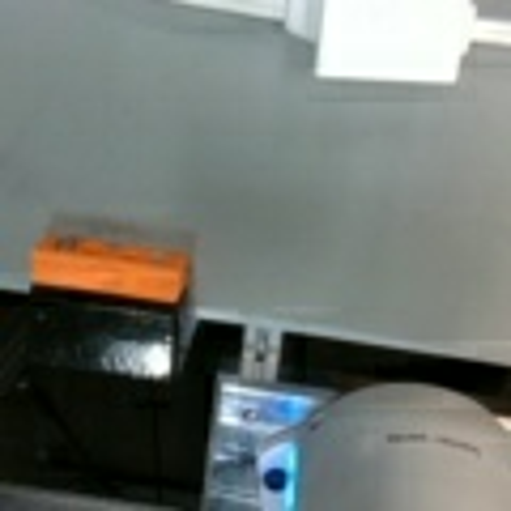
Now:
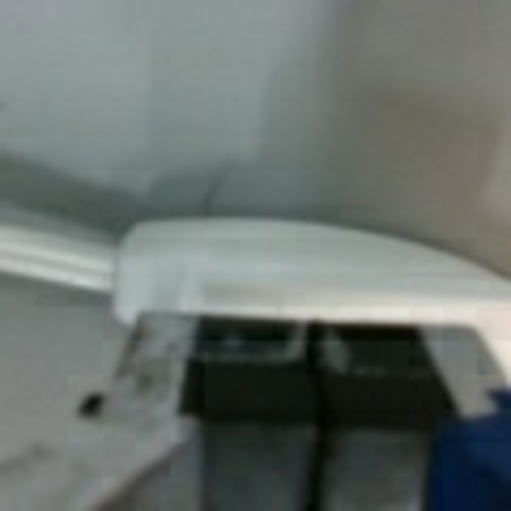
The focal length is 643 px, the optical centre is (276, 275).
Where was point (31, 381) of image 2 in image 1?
[235, 96]
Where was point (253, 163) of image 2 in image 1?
out of view
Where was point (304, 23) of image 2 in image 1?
out of view
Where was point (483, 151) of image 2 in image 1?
out of view
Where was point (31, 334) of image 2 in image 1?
[237, 67]
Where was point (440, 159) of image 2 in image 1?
out of view
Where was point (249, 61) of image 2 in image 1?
out of view
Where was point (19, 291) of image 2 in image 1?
[232, 42]
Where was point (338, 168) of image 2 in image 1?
out of view
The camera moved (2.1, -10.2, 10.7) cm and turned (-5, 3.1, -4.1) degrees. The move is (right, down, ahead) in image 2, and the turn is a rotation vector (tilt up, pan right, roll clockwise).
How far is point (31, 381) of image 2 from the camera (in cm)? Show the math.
Same point in image 1: (235, 96)
Lens distortion: small
Corrected for the turn = (235, 96) rotated by (5, -3.1, 4.1) degrees = (214, 29)
Disparity in y = 29 - 381 = -352 px
Pixels from centre = 29 - 275 = -246 px
Depth = (focal length * move down - pixels from centre * move ahead) / disparity = (643 * (-10.2) - (-246) * 10.7) / (-352) = (-6558.6 - (-2632.2)) / (-352) = -3926.4 / (-352) = 11.2 cm
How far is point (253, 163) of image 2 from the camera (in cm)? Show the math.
Same point in image 1: out of view, so can't triangulate
Depth ≈ 9.0 cm
